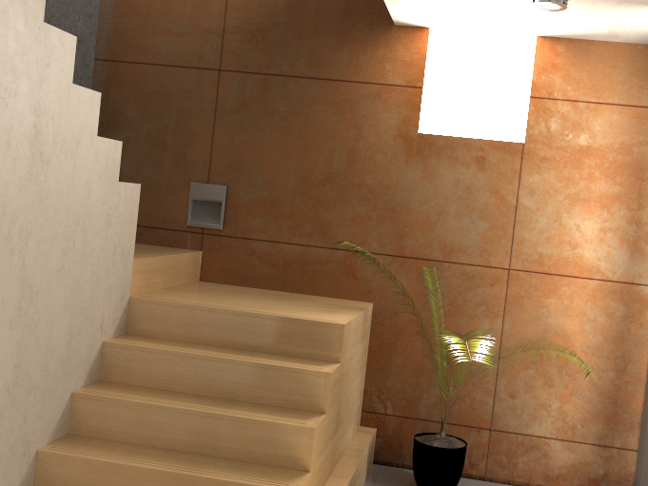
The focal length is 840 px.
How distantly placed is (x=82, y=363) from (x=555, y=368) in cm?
255

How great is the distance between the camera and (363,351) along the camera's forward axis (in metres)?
4.69

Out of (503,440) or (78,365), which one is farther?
(503,440)

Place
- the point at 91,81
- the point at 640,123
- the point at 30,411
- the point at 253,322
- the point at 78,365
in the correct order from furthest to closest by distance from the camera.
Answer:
the point at 91,81 > the point at 640,123 > the point at 253,322 > the point at 78,365 > the point at 30,411

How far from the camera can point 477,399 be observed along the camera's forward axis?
15.7 ft

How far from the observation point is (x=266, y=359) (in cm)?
379

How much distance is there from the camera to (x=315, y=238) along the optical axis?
16.1ft

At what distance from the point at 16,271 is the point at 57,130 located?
559 millimetres

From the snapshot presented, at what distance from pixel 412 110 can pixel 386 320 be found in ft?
3.97

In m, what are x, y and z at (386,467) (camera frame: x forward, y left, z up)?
(4.85, -0.36, -1.29)

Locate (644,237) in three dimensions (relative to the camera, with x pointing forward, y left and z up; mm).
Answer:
(4574, -1762, 31)

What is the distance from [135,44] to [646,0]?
2922 millimetres

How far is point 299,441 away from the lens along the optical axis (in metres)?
3.43

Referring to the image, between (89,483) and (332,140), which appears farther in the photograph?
(332,140)

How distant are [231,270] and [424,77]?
159 cm

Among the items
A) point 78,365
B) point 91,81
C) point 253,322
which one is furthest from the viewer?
point 91,81

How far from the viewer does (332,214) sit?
4895 mm

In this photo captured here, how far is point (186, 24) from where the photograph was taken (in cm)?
503

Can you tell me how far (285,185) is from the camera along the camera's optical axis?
4.94 meters

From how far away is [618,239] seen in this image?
460 cm

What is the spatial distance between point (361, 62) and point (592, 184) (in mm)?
1479

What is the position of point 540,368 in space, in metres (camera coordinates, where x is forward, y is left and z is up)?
(4.70, -1.22, -0.70)

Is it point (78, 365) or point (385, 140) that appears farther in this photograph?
point (385, 140)
